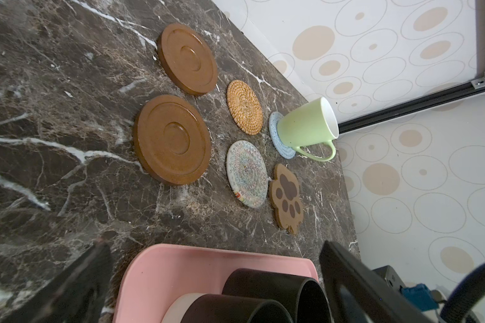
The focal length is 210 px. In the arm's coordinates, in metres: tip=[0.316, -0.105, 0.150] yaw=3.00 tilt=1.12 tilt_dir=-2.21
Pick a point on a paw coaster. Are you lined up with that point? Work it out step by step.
Paw coaster: at (286, 198)
Going straight down, the gripper lands at: (100, 250)
Error right in the image ~ 0.325 m
Error up in the image ~ 0.078 m
Image right, in the arm's axes = (cos(yaw), sin(yaw)) = (cos(3.00), sin(3.00)) = (-0.990, 0.141)
Image up, in the arm's axes = (-sin(yaw), cos(yaw)) = (-0.141, -0.990)
Move = error right * image right + error up * image up = 0.325 * (-0.990, 0.141) + 0.078 * (-0.141, -0.990) = (-0.333, -0.031) m
Goal = tip + move = (0.316, -0.105) + (-0.333, -0.031) = (-0.017, -0.136) m
Distance to move = sqrt((-0.333)**2 + (-0.031)**2) = 0.334 m
Lined up (within 0.02 m)? 0.334 >= 0.02, so no
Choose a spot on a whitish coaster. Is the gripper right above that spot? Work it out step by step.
Whitish coaster: at (246, 173)
Going straight down, the gripper lands at: (100, 250)
Error right in the image ~ 0.205 m
Error up in the image ~ 0.102 m
Image right, in the arm's axes = (cos(yaw), sin(yaw)) = (cos(3.00), sin(3.00)) = (-0.990, 0.141)
Image up, in the arm's axes = (-sin(yaw), cos(yaw)) = (-0.141, -0.990)
Move = error right * image right + error up * image up = 0.205 * (-0.990, 0.141) + 0.102 * (-0.141, -0.990) = (-0.217, -0.072) m
Goal = tip + move = (0.316, -0.105) + (-0.217, -0.072) = (0.099, -0.177) m
Distance to move = sqrt((-0.217)**2 + (-0.072)**2) = 0.229 m
Lined up (within 0.02 m)? 0.229 >= 0.02, so no
